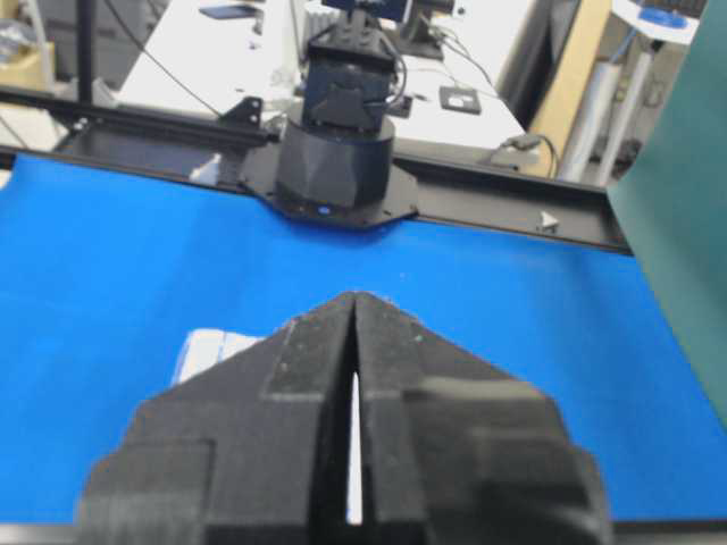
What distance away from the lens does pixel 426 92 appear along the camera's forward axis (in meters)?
1.304

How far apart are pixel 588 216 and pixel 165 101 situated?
609mm

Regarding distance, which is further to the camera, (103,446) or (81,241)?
(81,241)

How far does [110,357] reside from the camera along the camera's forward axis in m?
0.574

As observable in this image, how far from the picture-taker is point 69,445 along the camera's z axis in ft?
1.611

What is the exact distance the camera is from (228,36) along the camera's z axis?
4.578ft

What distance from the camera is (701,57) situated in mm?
613

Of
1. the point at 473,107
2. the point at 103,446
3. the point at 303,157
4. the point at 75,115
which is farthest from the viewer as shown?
the point at 473,107

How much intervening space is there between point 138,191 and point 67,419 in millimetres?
344

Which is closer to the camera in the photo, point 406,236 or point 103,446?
point 103,446

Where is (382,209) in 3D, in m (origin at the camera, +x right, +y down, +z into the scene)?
(0.026, -0.080, 0.793)

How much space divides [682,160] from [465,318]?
0.236 meters

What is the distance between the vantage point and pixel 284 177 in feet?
2.561

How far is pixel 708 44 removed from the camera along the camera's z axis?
1.976 ft

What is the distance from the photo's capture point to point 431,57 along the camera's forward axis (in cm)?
151.5

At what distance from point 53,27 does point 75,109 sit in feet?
6.720

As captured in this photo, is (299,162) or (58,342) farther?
(299,162)

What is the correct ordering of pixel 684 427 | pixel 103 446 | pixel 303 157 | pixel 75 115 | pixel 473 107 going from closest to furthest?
pixel 103 446 < pixel 684 427 < pixel 303 157 < pixel 75 115 < pixel 473 107

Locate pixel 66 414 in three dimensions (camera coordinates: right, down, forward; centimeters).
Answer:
(-20.4, 9.2, 51.4)

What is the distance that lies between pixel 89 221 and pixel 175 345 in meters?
0.212

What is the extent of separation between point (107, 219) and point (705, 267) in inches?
21.79

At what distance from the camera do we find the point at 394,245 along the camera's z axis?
0.775 metres

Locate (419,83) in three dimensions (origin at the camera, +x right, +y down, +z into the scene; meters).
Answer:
(0.112, -0.366, 1.346)
